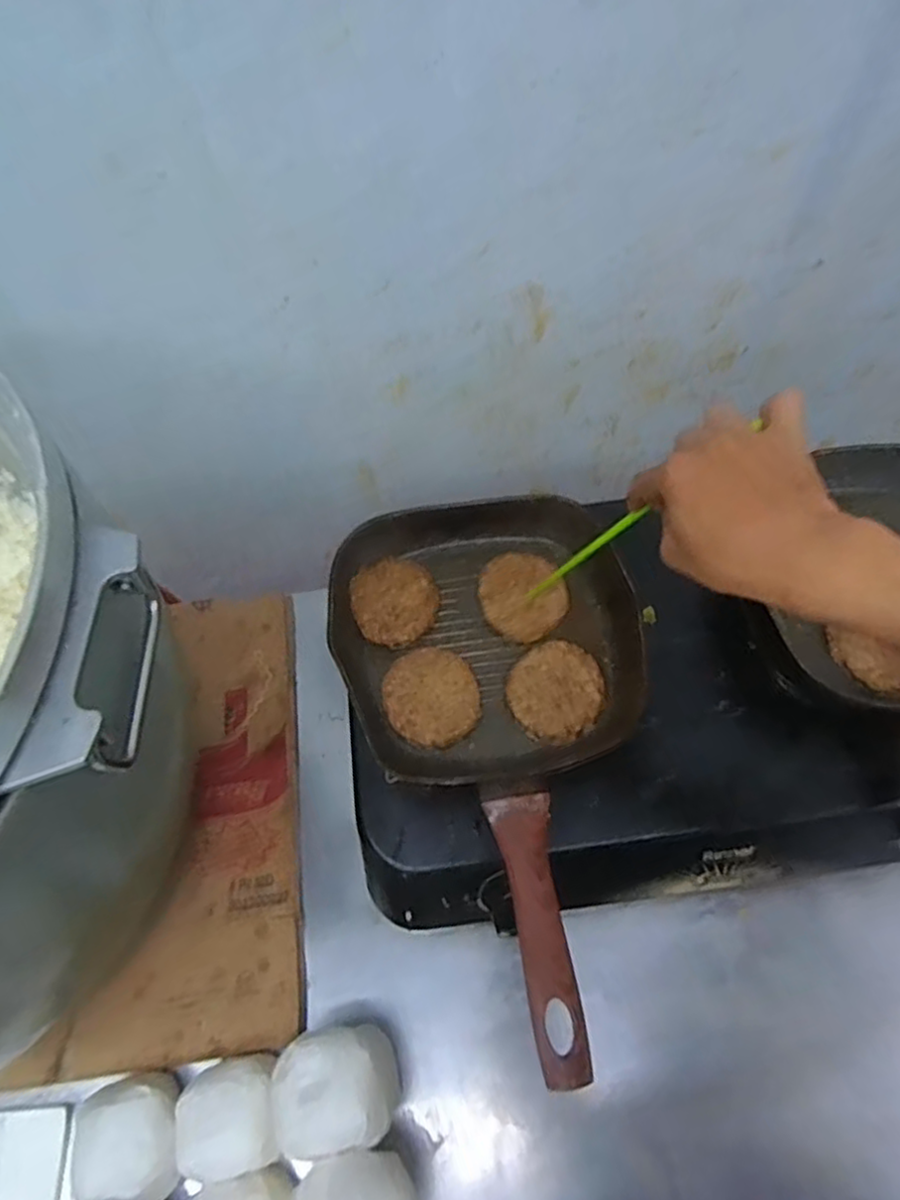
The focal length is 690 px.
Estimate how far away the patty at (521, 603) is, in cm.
59.6
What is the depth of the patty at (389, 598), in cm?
59.2
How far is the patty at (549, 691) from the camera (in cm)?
55.4
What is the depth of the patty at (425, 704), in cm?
55.2
